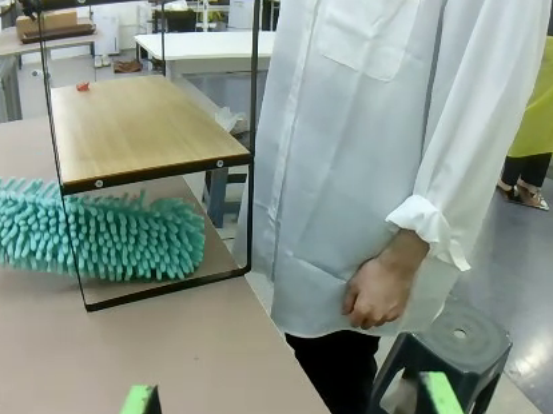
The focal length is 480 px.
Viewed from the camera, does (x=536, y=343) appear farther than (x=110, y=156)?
Yes

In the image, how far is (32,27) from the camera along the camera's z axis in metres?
2.208

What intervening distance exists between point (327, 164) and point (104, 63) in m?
5.924

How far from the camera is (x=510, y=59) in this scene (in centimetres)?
45.6

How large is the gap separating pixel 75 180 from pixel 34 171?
46.6cm

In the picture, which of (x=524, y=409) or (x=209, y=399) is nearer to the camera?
(x=209, y=399)

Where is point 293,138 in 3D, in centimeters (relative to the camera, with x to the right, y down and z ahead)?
(2.3, -9.6, 66.6)

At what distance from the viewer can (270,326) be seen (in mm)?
523

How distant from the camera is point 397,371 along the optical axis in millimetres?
1242

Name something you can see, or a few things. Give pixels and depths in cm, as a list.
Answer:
- shelf (130,126): 58.2 cm
- duster (88,230): 53.1 cm
- white coat (401,94): 56.3 cm

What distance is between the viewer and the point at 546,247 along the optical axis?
2.316 metres

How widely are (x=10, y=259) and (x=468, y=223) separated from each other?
56.6 cm

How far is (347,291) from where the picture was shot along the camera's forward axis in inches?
26.99

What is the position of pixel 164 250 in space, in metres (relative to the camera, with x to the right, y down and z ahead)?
(-0.133, 0.051, 0.564)

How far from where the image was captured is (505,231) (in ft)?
7.968

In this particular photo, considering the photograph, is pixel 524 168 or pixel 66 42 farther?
pixel 524 168

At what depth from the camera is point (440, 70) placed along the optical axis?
524mm

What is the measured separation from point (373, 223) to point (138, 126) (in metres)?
0.333
